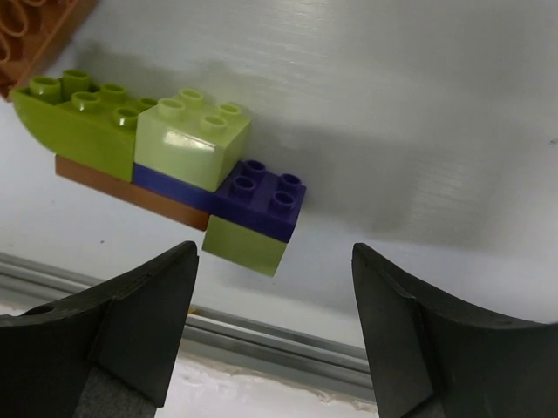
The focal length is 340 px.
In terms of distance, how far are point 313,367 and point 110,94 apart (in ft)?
0.613

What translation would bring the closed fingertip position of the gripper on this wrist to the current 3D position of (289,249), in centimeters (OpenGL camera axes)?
(0.7, -0.2, -2.0)

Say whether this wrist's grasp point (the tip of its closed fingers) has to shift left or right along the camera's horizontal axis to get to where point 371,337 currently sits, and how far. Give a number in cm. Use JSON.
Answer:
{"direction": "right", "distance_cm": 3.4}

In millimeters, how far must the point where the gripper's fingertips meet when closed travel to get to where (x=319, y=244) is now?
26

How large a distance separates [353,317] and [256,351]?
2.83 inches

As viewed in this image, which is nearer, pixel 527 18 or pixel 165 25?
pixel 527 18

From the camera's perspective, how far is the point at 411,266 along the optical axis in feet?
0.527

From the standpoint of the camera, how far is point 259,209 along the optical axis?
0.126 m

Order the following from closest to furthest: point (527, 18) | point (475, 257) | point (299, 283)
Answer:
point (527, 18), point (475, 257), point (299, 283)

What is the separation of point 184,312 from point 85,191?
92 mm

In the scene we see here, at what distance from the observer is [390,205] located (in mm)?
147

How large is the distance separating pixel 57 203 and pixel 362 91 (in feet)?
0.550

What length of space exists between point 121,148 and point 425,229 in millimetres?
127

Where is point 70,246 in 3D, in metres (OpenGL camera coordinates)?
(-0.127, -0.023, -0.199)

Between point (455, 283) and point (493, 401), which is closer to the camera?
point (493, 401)

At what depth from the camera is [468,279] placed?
0.520ft

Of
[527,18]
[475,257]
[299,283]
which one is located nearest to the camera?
[527,18]

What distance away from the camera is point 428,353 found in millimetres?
68

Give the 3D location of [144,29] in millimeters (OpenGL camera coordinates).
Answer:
(-54, 67, -128)

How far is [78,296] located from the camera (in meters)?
0.088

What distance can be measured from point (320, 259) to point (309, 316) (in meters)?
0.042

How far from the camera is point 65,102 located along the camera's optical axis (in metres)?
0.123

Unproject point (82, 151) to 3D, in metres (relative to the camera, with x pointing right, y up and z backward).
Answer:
(-0.075, 0.020, -0.125)

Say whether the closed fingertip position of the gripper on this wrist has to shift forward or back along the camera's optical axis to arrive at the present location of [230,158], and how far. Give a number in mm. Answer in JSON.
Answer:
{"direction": "back", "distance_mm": 22}

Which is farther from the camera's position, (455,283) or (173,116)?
(455,283)

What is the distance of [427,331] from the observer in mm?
68

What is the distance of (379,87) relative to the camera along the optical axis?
123mm
